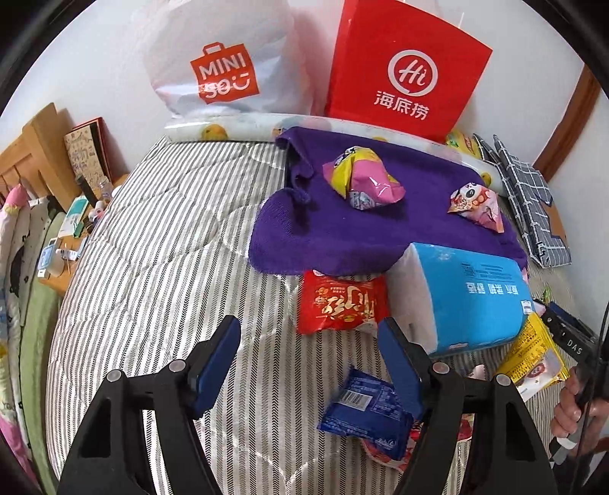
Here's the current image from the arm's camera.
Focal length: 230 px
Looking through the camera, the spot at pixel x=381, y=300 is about 185 millimetres away.
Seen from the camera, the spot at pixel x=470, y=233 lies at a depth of 271 millimetres.
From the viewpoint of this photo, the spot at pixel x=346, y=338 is 179 millimetres away.
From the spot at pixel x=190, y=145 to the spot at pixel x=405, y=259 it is 338 millimetres.
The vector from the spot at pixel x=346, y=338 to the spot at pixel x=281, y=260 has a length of 82 millimetres.
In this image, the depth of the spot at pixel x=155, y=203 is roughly 229 millimetres.
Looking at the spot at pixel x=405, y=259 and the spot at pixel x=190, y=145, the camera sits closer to the spot at pixel x=405, y=259.
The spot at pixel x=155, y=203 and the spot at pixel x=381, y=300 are 266 millimetres apart.
